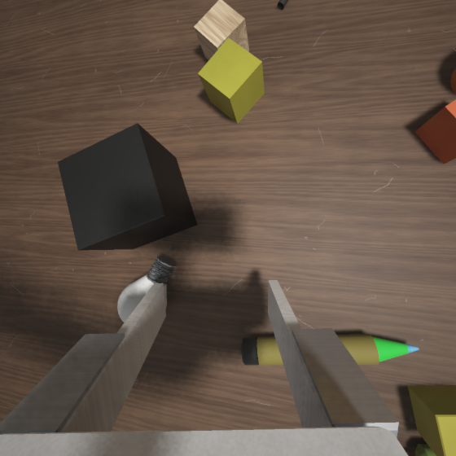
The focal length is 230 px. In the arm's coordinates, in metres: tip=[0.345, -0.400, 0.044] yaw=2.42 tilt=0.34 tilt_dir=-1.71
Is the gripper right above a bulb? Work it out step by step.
Bulb: at (143, 285)
Going straight down, the gripper lands at: (229, 286)
Gap right in the image ≈ -0.058 m
Gap up in the image ≈ 0.005 m
Image right, in the arm's axes = (cos(yaw), sin(yaw)) = (cos(2.42), sin(2.42)) = (-0.751, 0.661)
Image up, in the arm's axes = (-sin(yaw), cos(yaw)) = (-0.661, -0.751)
Move = gap right · image right + gap up · image up = -0.058 · (-0.751, 0.661) + 0.005 · (-0.661, -0.751) = (0.040, -0.042) m
Target = tip + move = (0.345, -0.400) + (0.040, -0.042) = (0.385, -0.442) m
Length of the move = √(0.040² + (-0.042)²) = 0.058 m
Lined up (within 0.02 m)? 0.058 ≥ 0.02, so no
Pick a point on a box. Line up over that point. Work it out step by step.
Box: at (124, 192)
Going straight down, the gripper lands at: (229, 286)
Gap right in the image ≈ -0.052 m
Gap up in the image ≈ 0.066 m
Image right, in the arm's axes = (cos(yaw), sin(yaw)) = (cos(2.42), sin(2.42)) = (-0.751, 0.661)
Image up, in the arm's axes = (-sin(yaw), cos(yaw)) = (-0.661, -0.751)
Move = gap right · image right + gap up · image up = -0.052 · (-0.751, 0.661) + 0.066 · (-0.661, -0.751) = (-0.005, -0.084) m
Target = tip + move = (0.345, -0.400) + (-0.005, -0.084) = (0.340, -0.484) m
Length of the move = √((-0.005)² + (-0.084)²) = 0.084 m
Already lined up (within 0.02 m)? 0.084 ≥ 0.02, so no
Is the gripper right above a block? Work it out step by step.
Block: at (233, 80)
Going straight down, the gripper lands at: (229, 286)
Gap right in the image ≈ 0.014 m
Gap up in the image ≈ 0.147 m
Image right, in the arm's axes = (cos(yaw), sin(yaw)) = (cos(2.42), sin(2.42)) = (-0.751, 0.661)
Image up, in the arm's axes = (-sin(yaw), cos(yaw)) = (-0.661, -0.751)
Move = gap right · image right + gap up · image up = 0.014 · (-0.751, 0.661) + 0.147 · (-0.661, -0.751) = (-0.108, -0.101) m
Target = tip + move = (0.345, -0.400) + (-0.108, -0.101) = (0.237, -0.501) m
Length of the move = √((-0.108)² + (-0.101)²) = 0.148 m
Lined up (within 0.02 m)? 0.148 ≥ 0.02, so no
